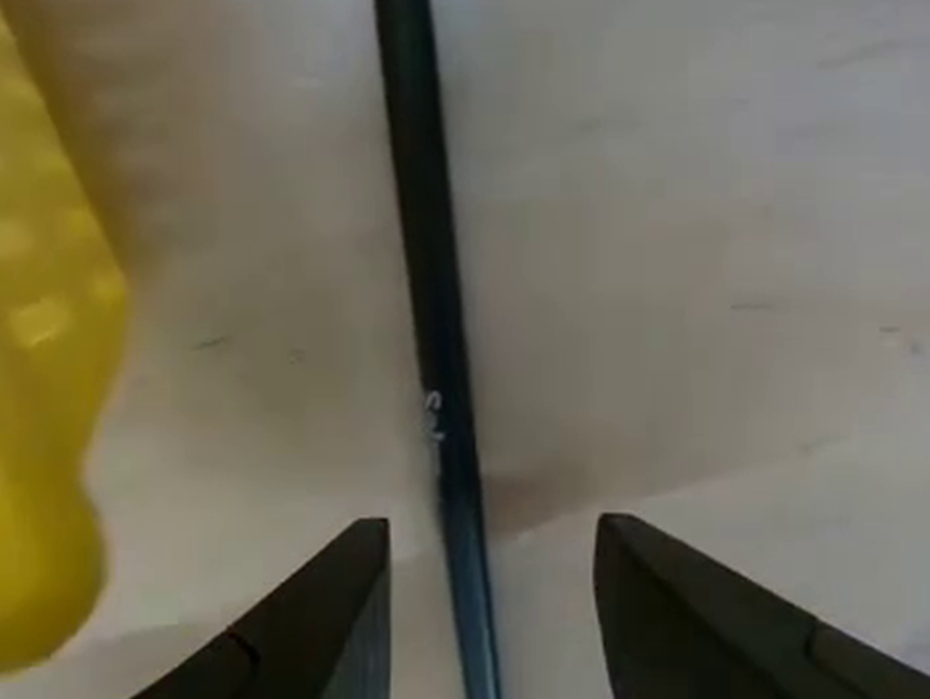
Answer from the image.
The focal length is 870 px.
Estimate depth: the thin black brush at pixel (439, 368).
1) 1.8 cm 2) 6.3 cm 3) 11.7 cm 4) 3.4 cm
3
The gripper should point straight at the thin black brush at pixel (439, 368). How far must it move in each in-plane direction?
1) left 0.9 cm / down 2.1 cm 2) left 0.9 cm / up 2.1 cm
2
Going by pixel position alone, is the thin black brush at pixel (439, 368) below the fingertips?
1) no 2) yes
1
